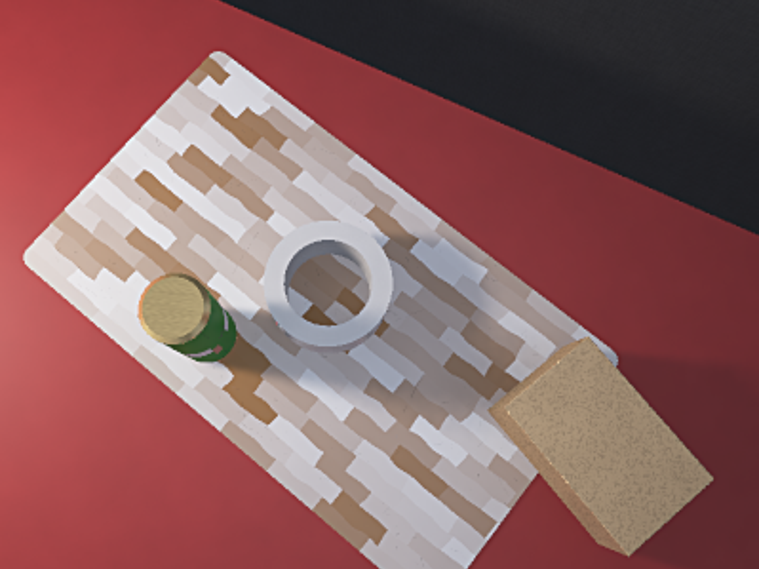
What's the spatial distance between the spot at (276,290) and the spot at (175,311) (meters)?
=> ~0.113 metres
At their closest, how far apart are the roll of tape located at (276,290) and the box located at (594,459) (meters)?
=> ~0.122 metres
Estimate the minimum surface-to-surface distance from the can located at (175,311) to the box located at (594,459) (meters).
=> ~0.235 metres
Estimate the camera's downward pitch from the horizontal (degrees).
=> ~77 deg
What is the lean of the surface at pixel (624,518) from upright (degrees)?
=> ~90 deg
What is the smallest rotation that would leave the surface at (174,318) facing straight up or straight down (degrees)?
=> ~0 deg
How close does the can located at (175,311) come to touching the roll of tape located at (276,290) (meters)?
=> ~0.035 metres
